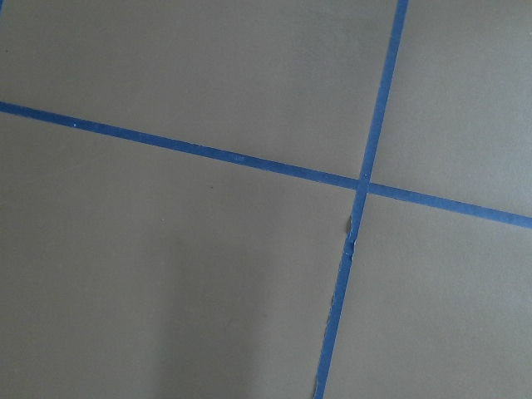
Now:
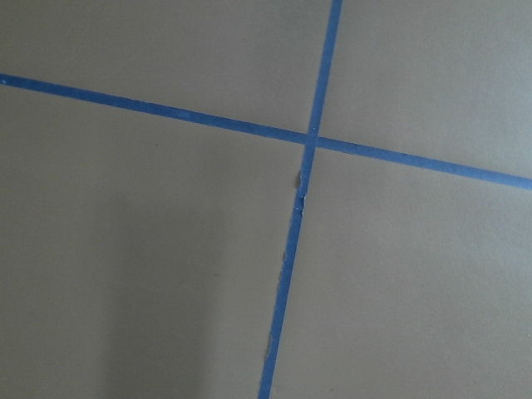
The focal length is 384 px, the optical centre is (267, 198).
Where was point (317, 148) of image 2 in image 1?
[368, 194]
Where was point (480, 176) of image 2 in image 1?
out of view
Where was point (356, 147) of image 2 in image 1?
[408, 194]
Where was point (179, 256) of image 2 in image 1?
[231, 295]
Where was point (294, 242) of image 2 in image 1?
[343, 287]
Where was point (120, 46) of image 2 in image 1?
[182, 93]
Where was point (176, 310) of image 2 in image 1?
[226, 348]
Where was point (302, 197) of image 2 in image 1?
[353, 242]
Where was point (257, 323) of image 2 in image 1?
[304, 366]
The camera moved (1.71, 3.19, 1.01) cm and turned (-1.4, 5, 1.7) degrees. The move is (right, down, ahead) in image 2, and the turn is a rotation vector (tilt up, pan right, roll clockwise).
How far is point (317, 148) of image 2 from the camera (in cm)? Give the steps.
Same point in image 1: (368, 194)
Lens distortion: small
Corrected for the turn = (368, 194) rotated by (1.4, -5, -1.7) degrees = (333, 182)
Parallax in y = 182 − 148 = 34 px
Pixels from centre = 182 − 198 = -16 px
Depth = (focal length × move down − pixels from centre × move ahead) ÷ parallax = (384 × 3.19 − (-16) × 1.01) ÷ 34 = (1224.96 − (-16.16)) ÷ 34 = 1241.12 ÷ 34 = 36.5 cm
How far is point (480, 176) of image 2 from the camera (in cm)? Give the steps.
Same point in image 1: out of view, so can't triangulate
Depth by eye ≈ 36.6 cm
